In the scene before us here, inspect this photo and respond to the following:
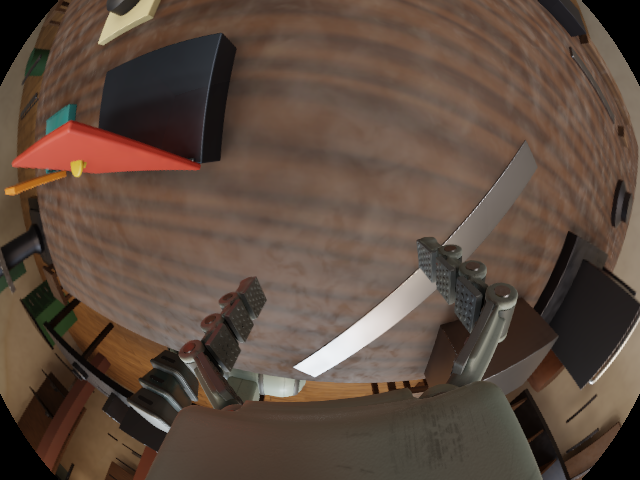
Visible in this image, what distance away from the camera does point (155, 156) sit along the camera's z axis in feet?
0.331

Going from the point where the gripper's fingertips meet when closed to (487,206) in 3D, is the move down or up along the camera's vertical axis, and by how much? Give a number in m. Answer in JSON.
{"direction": "up", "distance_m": 0.065}

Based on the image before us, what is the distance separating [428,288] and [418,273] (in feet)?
0.105

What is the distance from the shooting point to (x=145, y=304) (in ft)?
0.929

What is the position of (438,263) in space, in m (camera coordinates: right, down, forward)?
(0.065, 0.013, 0.104)

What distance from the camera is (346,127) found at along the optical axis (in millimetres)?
185

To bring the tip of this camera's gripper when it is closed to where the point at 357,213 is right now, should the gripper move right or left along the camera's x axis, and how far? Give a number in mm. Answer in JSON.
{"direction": "right", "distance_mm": 27}

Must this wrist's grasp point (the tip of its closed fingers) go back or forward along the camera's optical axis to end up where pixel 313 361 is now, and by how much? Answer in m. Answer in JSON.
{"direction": "forward", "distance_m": 0.162}

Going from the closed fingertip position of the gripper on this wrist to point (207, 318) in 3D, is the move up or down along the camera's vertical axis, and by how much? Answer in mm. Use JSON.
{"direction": "down", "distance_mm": 22}

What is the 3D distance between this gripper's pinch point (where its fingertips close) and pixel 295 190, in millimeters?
103

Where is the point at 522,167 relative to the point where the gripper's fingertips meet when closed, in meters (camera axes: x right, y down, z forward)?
(0.259, -0.120, 0.035)

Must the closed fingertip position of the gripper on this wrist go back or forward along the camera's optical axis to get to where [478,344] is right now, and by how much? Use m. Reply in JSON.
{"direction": "back", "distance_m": 0.099}

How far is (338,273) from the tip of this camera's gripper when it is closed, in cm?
10.0

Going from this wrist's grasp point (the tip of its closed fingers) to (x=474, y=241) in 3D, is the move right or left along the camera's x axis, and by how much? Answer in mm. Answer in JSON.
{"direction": "right", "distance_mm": 186}

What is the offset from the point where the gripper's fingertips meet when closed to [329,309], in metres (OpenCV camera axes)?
(0.000, 0.067, 0.120)

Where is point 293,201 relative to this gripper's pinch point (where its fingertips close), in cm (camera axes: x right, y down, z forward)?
(-3.9, -6.2, 6.7)

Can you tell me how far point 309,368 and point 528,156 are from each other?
18.52 inches

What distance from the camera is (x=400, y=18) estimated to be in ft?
0.424

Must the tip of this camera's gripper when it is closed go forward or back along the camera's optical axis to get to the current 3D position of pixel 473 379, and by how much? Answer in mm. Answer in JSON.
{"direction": "back", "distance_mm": 104}
